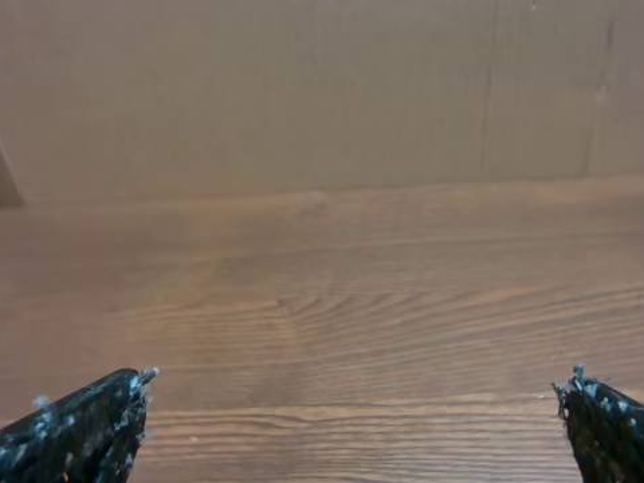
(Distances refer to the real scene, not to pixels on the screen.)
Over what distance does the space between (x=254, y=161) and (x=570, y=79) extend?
1.425 ft

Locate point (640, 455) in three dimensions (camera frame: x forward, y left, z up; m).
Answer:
(0.067, -0.053, -0.036)

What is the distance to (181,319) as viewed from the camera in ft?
1.319

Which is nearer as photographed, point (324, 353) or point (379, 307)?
point (324, 353)

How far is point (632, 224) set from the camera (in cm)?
45.6

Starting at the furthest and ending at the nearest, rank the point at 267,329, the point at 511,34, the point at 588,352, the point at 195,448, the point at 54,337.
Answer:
the point at 511,34 → the point at 54,337 → the point at 267,329 → the point at 588,352 → the point at 195,448

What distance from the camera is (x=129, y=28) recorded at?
552mm

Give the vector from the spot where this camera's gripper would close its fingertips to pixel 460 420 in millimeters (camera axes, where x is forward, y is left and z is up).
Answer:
(180, -82, -83)

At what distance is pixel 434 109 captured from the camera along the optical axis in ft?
1.854

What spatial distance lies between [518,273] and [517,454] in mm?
197

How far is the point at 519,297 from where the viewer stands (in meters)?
0.374

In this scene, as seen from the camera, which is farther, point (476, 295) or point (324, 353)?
point (476, 295)

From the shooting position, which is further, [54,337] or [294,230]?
[294,230]

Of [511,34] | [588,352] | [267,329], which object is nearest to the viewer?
[588,352]

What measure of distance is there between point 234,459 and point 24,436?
0.764 ft

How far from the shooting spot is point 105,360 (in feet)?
1.208

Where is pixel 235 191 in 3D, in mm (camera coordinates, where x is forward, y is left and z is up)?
(646, 124, 73)

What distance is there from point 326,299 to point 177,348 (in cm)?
13.2

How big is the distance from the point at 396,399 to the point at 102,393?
0.245 meters

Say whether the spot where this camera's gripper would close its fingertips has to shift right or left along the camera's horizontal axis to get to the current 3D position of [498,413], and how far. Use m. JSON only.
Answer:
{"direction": "right", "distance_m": 0.108}

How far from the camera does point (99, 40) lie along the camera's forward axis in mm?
562

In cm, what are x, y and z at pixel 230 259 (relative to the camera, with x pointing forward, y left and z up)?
(48.5, 9.9, -2.0)

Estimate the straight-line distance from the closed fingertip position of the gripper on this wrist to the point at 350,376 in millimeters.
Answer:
235

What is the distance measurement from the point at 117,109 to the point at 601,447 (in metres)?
0.653

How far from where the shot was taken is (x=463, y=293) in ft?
1.277

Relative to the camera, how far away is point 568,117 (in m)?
0.555

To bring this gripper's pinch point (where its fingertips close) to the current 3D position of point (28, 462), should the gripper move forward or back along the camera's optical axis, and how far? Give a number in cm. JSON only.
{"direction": "back", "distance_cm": 2.8}
